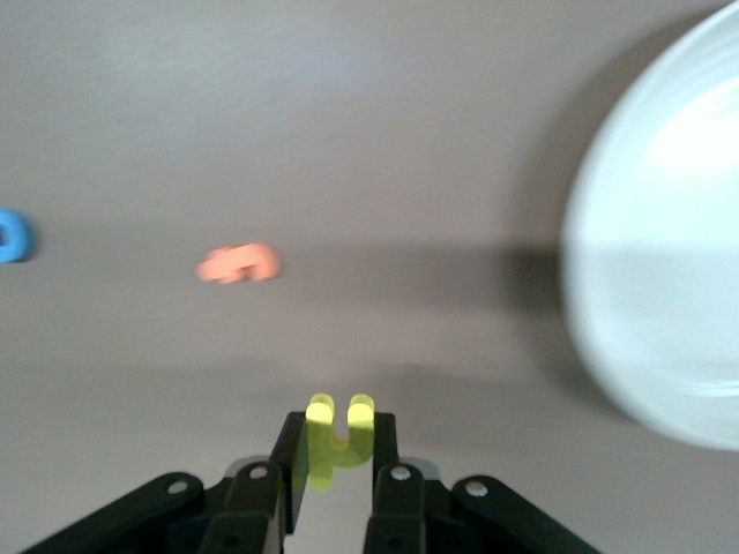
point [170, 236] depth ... 20.9 cm
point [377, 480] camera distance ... 11.7 cm
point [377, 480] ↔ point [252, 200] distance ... 13.7 cm
